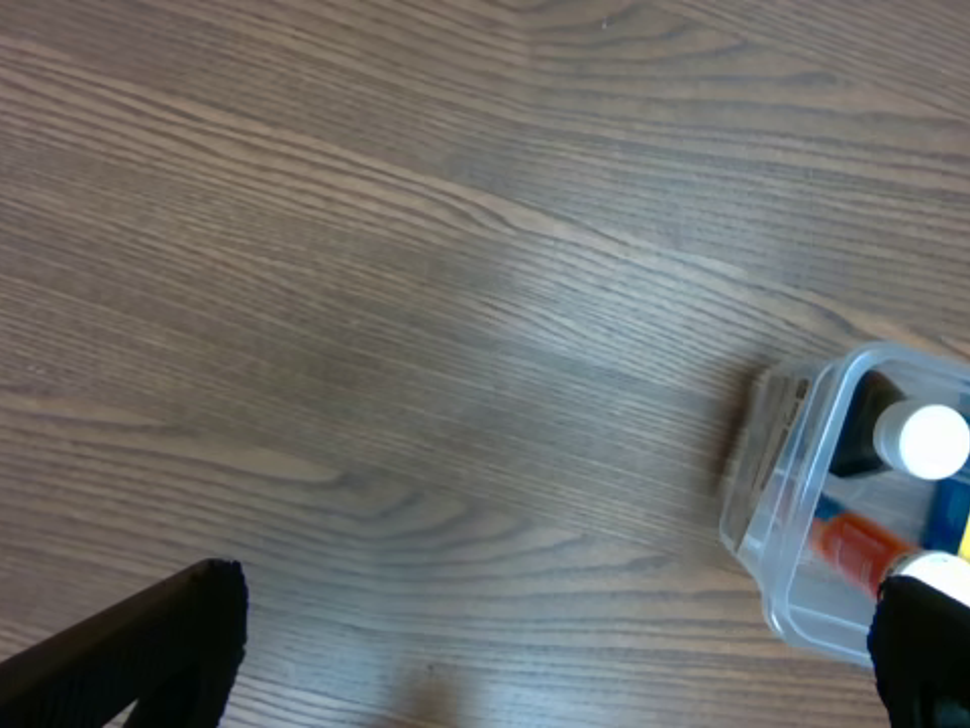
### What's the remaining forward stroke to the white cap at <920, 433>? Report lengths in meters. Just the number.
0.146

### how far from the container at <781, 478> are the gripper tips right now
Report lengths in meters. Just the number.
0.214

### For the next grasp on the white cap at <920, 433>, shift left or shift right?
right

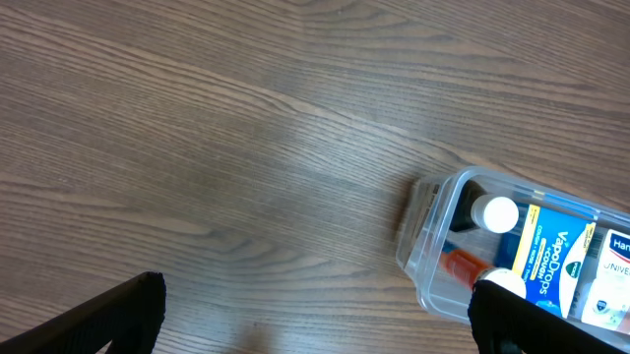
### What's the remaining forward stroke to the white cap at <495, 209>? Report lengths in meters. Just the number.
0.145

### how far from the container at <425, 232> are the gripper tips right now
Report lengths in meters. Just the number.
0.212

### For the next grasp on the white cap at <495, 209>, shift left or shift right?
right

